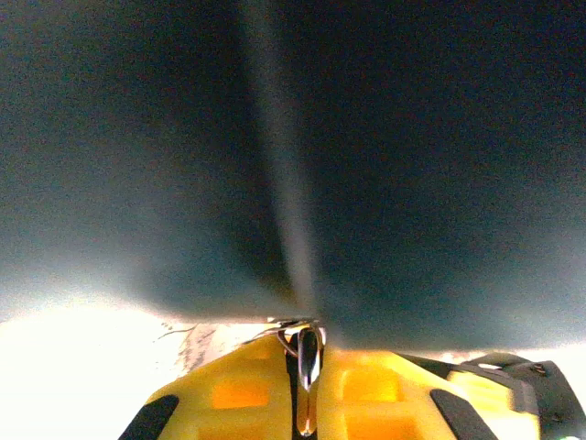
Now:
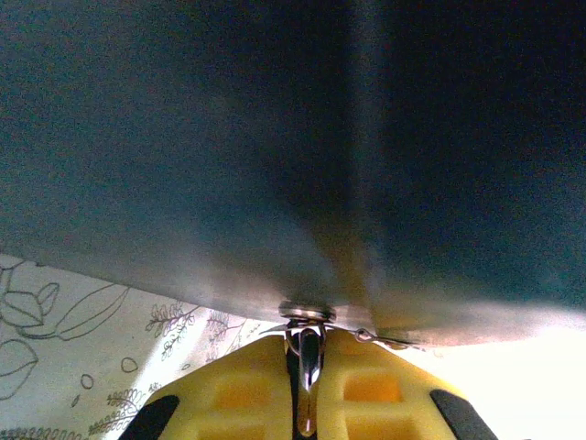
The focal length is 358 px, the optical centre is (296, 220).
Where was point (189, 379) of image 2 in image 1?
on the gripper
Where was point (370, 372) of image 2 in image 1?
moved
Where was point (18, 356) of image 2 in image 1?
out of view
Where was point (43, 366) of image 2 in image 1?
out of view
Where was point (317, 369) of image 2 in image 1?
moved
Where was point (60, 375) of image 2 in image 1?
out of view
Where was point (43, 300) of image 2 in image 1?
out of view
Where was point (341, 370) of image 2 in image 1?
moved
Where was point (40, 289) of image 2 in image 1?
out of view
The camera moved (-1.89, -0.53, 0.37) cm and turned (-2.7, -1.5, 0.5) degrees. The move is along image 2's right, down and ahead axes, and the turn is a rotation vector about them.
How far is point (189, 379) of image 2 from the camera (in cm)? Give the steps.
In image 1: it moves with the camera, so can't triangulate
Estimated depth ≈ 6.9 cm
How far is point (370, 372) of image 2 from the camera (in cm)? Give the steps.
In image 1: it moved, so can't triangulate
Estimated depth ≈ 7.1 cm
